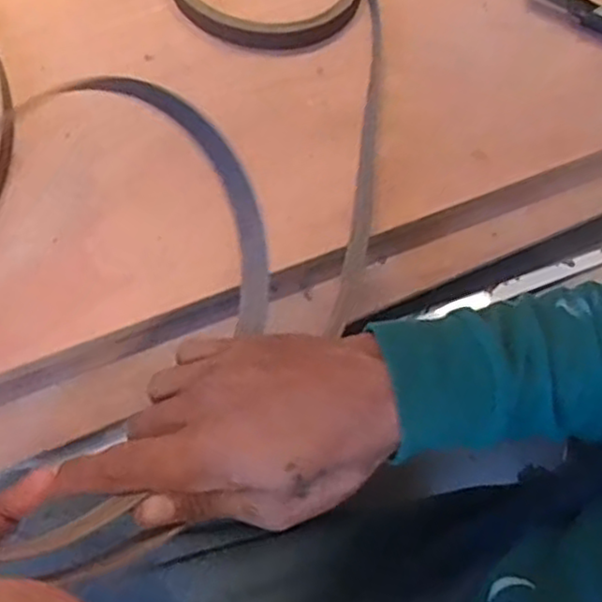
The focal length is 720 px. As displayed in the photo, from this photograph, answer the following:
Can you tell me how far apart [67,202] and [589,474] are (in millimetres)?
426

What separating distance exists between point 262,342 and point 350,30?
35.9 centimetres

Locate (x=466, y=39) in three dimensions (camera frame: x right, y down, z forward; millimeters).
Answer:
(146, -230, 619)

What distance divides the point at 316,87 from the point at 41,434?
34.7 cm

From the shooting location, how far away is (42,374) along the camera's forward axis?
1.766ft

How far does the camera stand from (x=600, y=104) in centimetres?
58.2

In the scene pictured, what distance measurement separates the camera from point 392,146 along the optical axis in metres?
0.581

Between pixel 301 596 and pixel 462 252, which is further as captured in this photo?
pixel 462 252

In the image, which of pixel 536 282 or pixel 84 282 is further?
pixel 536 282

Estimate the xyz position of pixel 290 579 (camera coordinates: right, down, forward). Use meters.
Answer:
(-0.006, 0.162, 0.429)

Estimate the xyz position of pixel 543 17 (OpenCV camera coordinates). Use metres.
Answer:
(0.212, -0.248, 0.610)

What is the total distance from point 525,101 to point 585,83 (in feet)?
0.174

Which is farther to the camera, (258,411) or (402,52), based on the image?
(402,52)

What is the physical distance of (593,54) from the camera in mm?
592

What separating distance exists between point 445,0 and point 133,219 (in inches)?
13.15

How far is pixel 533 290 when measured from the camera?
600mm

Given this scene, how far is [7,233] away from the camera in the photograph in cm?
55.2

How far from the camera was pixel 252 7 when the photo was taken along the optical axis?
0.628m

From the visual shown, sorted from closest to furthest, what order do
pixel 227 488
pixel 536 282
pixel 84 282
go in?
pixel 227 488
pixel 84 282
pixel 536 282

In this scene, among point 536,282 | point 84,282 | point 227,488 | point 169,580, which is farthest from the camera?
point 536,282

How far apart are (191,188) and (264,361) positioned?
0.236m

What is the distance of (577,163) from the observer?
56.9 centimetres

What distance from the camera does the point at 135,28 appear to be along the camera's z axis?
0.633 metres
